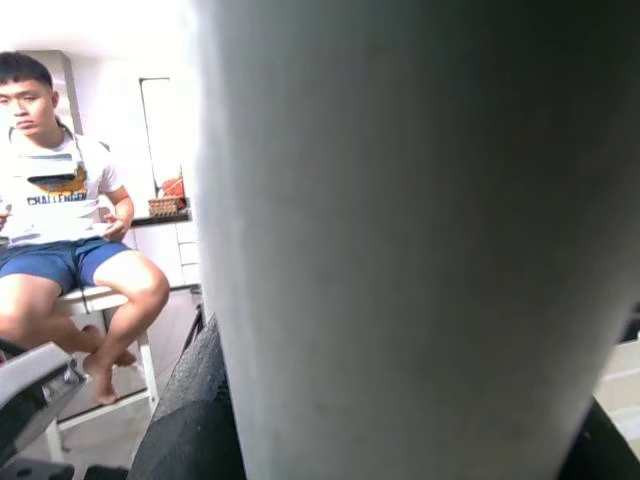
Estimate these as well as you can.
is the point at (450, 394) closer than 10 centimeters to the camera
yes
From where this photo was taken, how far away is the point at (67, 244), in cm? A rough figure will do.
about 125 centimeters
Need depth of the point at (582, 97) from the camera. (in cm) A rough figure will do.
about 4 centimeters
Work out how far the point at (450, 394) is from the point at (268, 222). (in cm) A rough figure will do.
about 3 centimeters
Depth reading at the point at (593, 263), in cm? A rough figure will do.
about 5 centimeters
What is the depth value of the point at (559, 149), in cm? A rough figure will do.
about 4 centimeters
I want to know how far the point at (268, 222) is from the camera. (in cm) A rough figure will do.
about 5 centimeters
